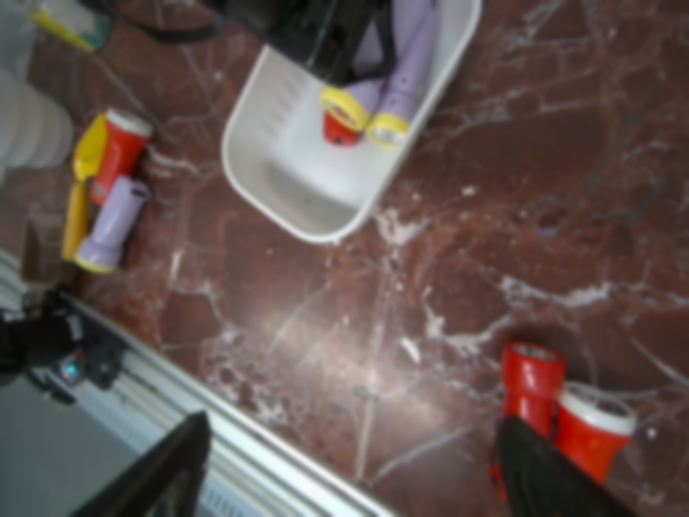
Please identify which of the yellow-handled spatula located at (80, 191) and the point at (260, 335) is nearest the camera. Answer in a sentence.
Weighing the yellow-handled spatula located at (80, 191) against the point at (260, 335) for camera distance, the nearer is the point at (260, 335).

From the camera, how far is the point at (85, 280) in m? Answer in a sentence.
The point at (85, 280) has a depth from the camera of 0.440 meters.

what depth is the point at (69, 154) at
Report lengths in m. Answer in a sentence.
The point at (69, 154) appears at a camera distance of 0.452 meters.

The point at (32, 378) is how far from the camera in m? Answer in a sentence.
The z-distance from the camera to the point at (32, 378) is 0.450 meters.

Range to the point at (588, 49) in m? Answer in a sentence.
From where the picture was taken, the point at (588, 49) is about 0.253 meters away.

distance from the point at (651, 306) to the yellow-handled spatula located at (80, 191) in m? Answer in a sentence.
The actual distance between the point at (651, 306) and the yellow-handled spatula located at (80, 191) is close to 0.652 meters.

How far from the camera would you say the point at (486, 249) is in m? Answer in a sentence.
The range from the camera to the point at (486, 249) is 0.277 meters.

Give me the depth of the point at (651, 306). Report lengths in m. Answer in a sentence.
The camera sees the point at (651, 306) at a depth of 0.238 meters.

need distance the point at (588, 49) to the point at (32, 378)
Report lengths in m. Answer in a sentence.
The straight-line distance between the point at (588, 49) and the point at (32, 378) is 0.795 meters.

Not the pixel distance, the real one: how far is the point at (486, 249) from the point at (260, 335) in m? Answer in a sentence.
From the point at (486, 249) to the point at (260, 335) it is 0.264 meters.

